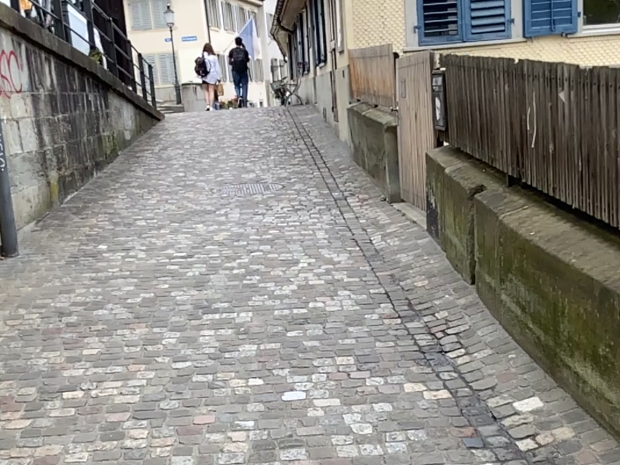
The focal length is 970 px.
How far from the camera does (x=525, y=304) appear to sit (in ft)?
14.1

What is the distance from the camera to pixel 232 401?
4.04m

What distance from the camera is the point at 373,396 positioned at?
13.2ft

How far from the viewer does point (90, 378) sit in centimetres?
443

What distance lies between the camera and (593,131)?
12.2 ft

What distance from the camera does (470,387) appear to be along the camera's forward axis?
4.03 m

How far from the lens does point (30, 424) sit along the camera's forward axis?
12.7ft

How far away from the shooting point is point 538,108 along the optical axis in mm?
4408
